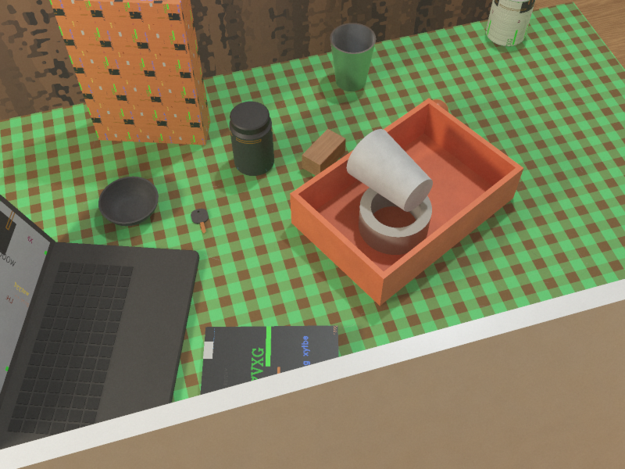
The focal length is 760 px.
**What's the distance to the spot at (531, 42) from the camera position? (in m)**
1.43

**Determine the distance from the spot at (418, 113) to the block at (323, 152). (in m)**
0.17

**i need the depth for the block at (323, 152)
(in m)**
1.24

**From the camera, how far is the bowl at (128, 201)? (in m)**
1.22

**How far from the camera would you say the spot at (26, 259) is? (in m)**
1.10

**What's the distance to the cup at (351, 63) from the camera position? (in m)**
1.30

